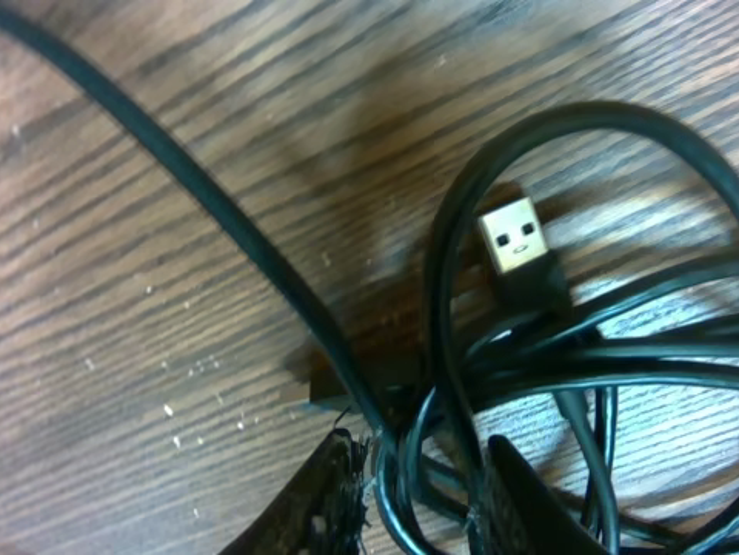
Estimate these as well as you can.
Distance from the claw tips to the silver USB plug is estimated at 4.7 centimeters.
